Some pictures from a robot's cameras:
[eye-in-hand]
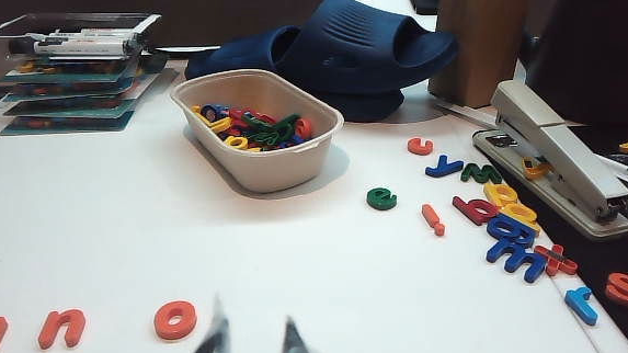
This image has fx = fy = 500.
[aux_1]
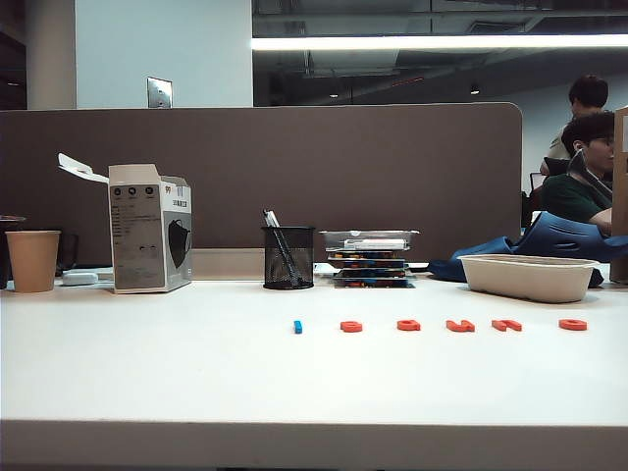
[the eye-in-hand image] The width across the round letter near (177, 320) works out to 2.6cm.
